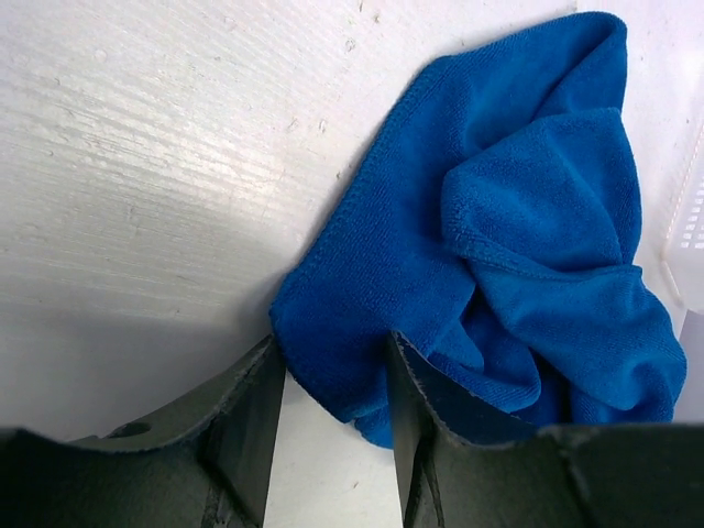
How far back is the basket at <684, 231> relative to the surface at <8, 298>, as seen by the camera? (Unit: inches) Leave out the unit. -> 14.8
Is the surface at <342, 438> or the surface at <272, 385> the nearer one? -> surface at <272, 385>
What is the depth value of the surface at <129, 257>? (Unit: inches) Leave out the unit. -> 4.5
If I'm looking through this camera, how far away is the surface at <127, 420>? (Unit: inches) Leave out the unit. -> 4.8
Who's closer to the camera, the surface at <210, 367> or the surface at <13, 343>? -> surface at <13, 343>
